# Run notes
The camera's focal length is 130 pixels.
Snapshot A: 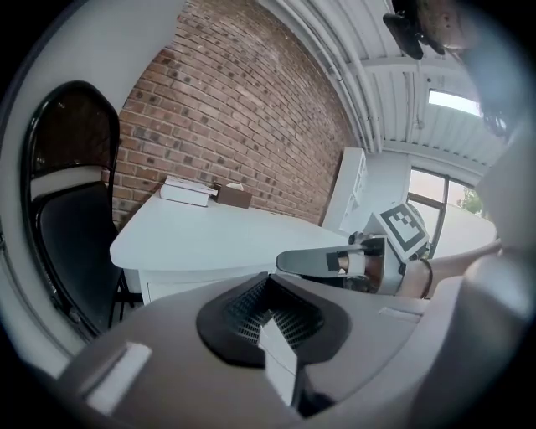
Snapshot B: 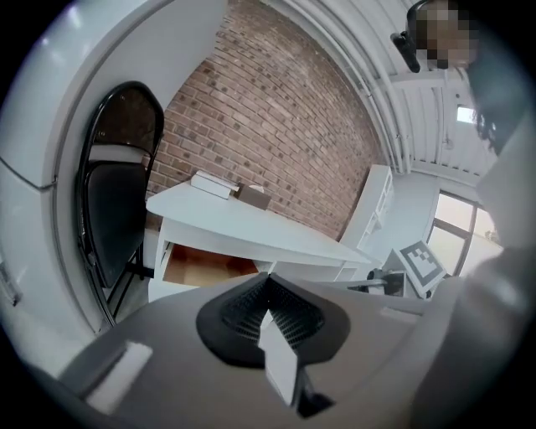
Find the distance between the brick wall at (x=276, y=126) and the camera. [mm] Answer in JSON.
{"answer_mm": 791}
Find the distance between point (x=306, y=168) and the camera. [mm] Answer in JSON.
{"answer_mm": 1028}
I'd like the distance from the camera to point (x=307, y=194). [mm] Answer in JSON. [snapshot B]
{"answer_mm": 1131}
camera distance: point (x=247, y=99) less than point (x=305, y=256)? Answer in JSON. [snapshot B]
{"answer": false}
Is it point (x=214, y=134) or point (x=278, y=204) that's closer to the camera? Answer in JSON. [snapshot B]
{"answer": "point (x=214, y=134)"}
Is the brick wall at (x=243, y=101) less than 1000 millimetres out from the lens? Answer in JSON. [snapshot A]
{"answer": true}
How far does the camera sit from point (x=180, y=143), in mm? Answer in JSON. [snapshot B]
{"answer_mm": 577}
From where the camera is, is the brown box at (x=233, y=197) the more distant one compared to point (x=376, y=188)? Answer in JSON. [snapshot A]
{"answer": false}
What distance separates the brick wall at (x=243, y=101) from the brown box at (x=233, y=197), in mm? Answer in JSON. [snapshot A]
{"answer_mm": 617}
